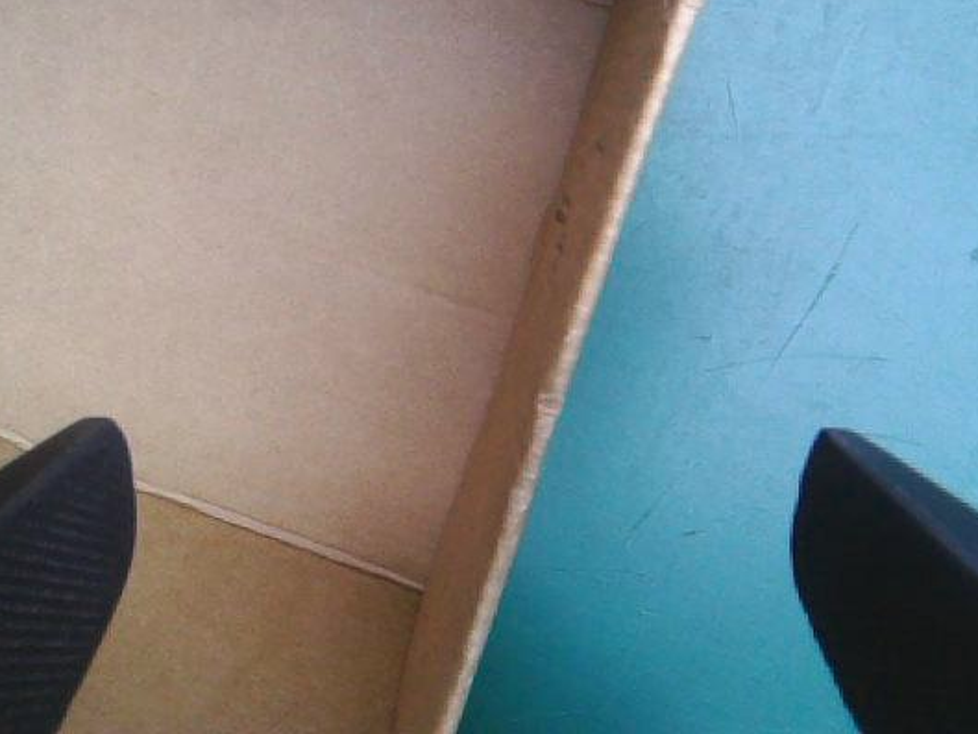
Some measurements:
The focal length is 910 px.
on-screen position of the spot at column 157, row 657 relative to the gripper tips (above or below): below
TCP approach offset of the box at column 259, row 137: 6 inches
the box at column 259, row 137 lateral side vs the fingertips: left
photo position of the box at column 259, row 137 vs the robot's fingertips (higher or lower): higher
